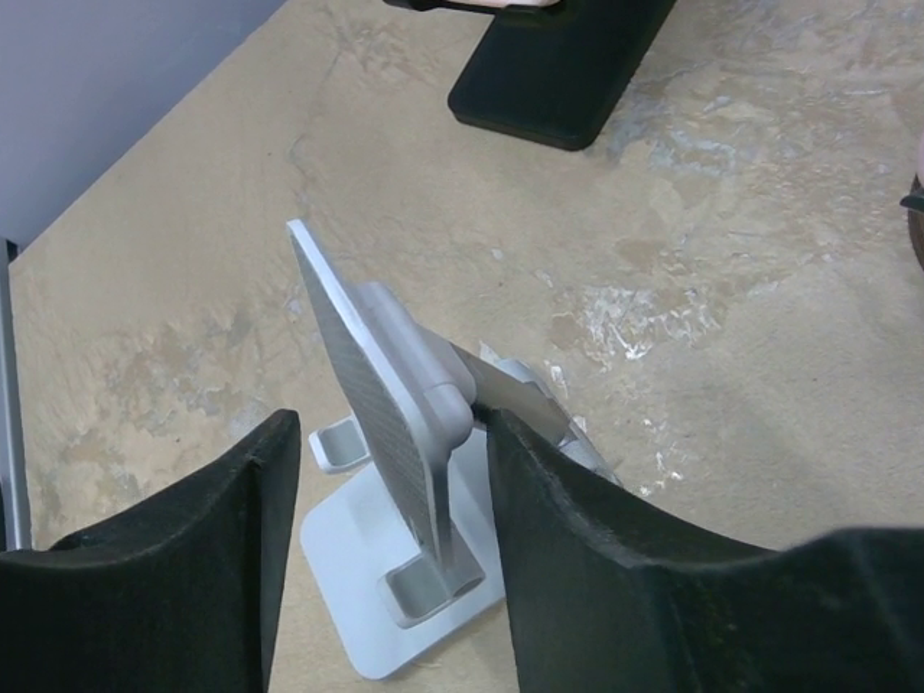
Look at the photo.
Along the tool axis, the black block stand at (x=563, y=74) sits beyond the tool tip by 16.2 centimeters.
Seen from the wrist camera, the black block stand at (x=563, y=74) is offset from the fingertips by 6.7 centimeters to the right.
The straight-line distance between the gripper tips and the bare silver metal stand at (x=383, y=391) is 4.2 centimeters.
